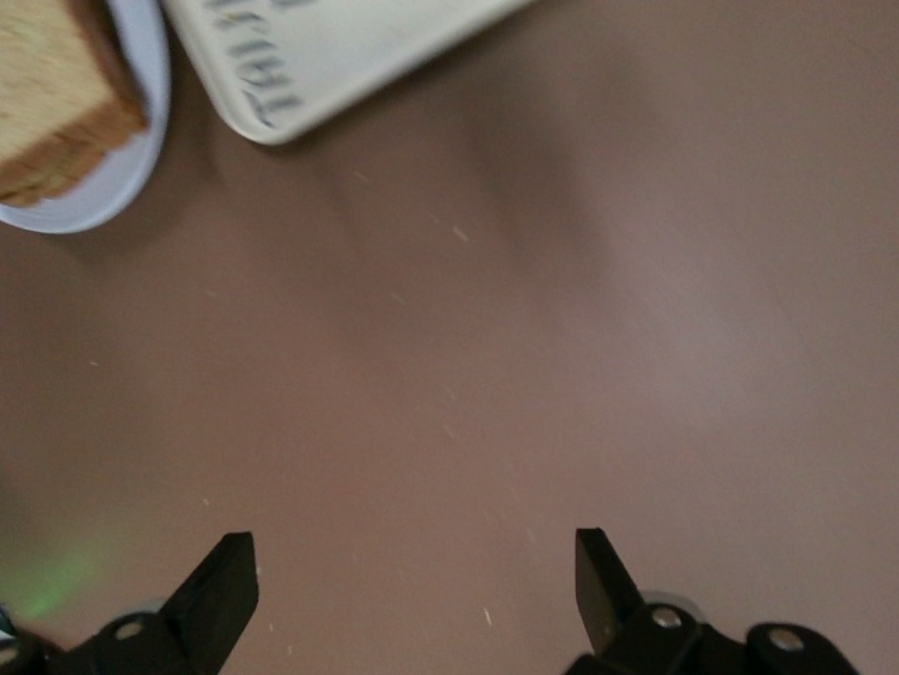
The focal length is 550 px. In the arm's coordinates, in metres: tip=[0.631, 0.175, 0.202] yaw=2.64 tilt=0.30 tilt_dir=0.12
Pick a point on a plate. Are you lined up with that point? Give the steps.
Plate: pixel (99, 206)
Going straight down, the gripper lands at: (509, 344)
Error right in the image ≈ -0.272 m
Error up in the image ≈ 0.090 m
Image right, in the arm's axes = (cos(yaw), sin(yaw)) = (cos(2.64), sin(2.64)) = (-0.877, 0.481)
Image up, in the arm's axes = (-sin(yaw), cos(yaw)) = (-0.481, -0.877)
Move = error right · image right + error up · image up = -0.272 · (-0.877, 0.481) + 0.090 · (-0.481, -0.877) = (0.195, -0.210) m
Goal = tip + move = (0.631, 0.175) + (0.195, -0.210) = (0.826, -0.035) m
Length of the move = √(0.195² + (-0.210)²) = 0.287 m
Lined up (within 0.02 m)? 0.287 ≥ 0.02, so no
